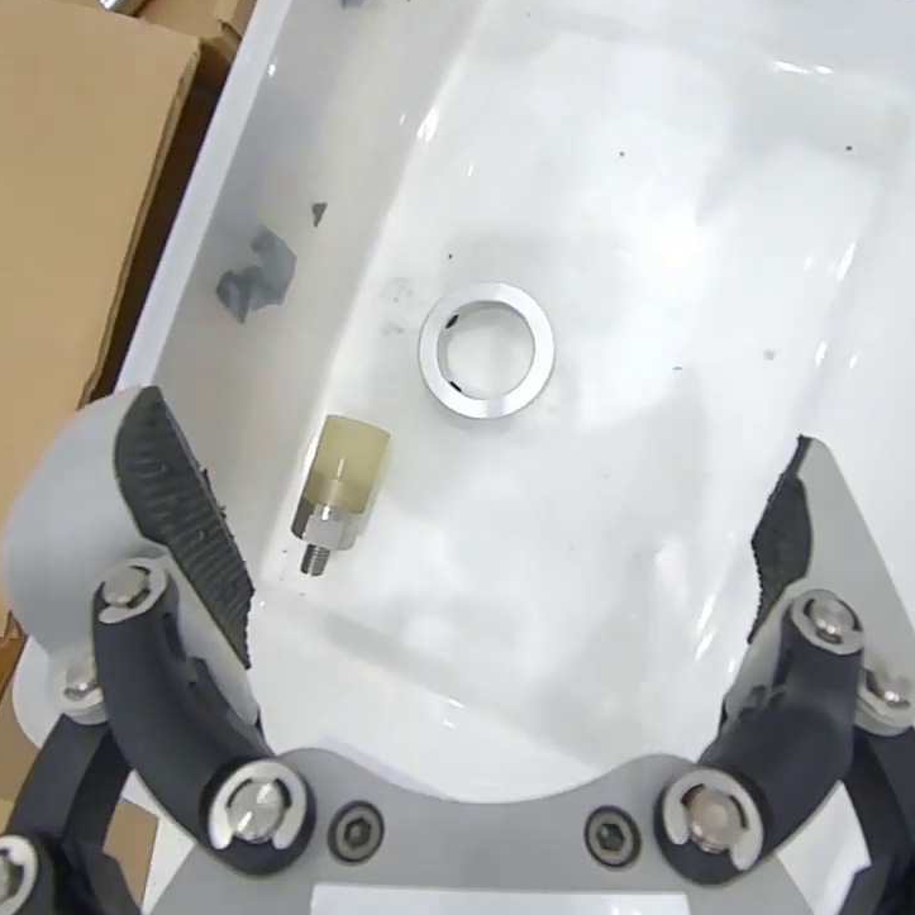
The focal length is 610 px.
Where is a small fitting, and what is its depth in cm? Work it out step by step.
Pixel: (342, 477)
Opposite edges: (312, 574), (359, 422)
Size in the image = √((359 - 312)² + (574 - 422)²) = 159 px
True size ≈ 5.9 cm
Depth = focal length · true size / size in the image = 610 · 5.9 / 159 = 22.6 cm
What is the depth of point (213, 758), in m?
0.067
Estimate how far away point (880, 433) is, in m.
0.210
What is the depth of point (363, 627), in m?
0.234
